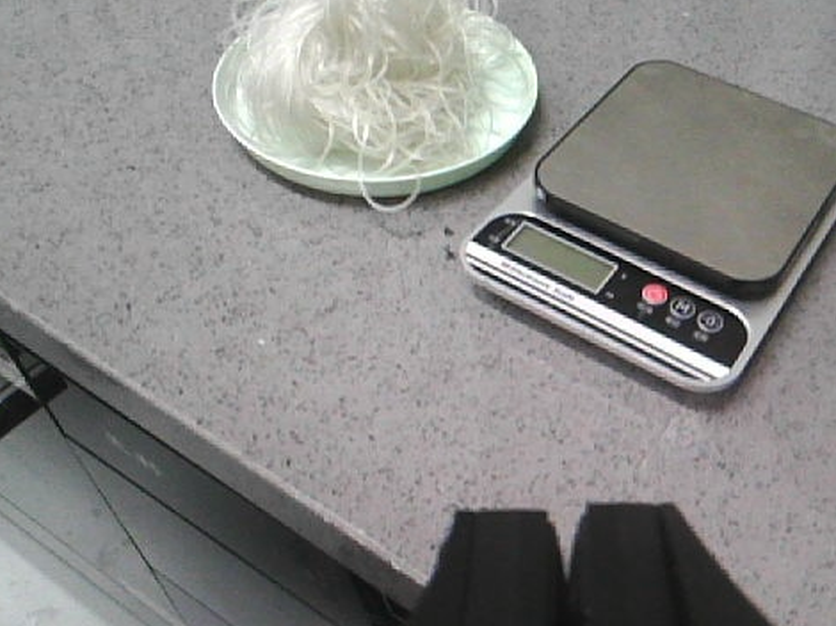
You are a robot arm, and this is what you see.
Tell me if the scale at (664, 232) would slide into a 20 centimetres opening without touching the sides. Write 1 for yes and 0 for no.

1

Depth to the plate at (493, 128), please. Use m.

Estimated at 0.490 metres.

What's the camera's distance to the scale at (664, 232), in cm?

I'd estimate 41.9 centimetres.

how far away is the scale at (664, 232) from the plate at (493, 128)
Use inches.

roughly 5.1 inches

